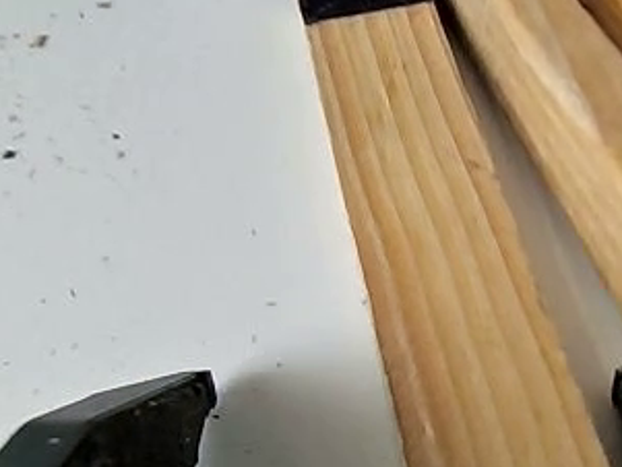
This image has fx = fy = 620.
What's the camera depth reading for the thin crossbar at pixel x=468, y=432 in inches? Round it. roughly 3 inches
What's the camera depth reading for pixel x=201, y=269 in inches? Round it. roughly 4 inches
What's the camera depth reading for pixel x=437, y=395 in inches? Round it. roughly 3 inches
